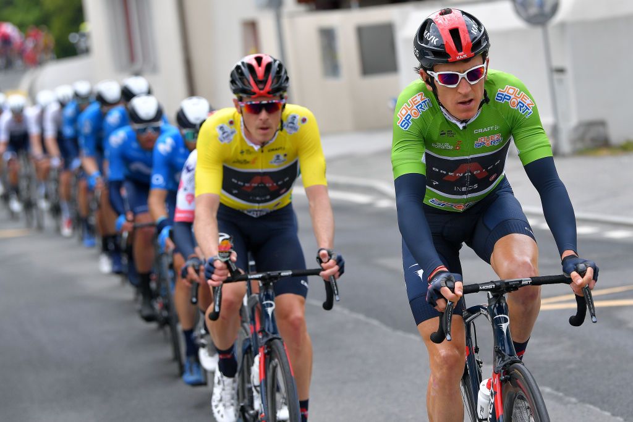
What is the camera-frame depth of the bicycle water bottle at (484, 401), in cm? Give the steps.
Opposite edges: (486, 378), (483, 419)
Physical size across the line of sight ≈ 17.1 cm
Size in the image = √((486 − 483)² + (419 − 378)²) = 41 px
Focal length ≈ 2210 px
Distance from the camera = focal length × physical size ÷ size in the image = 2210 × 17.1 ÷ 41 = 921.7 cm
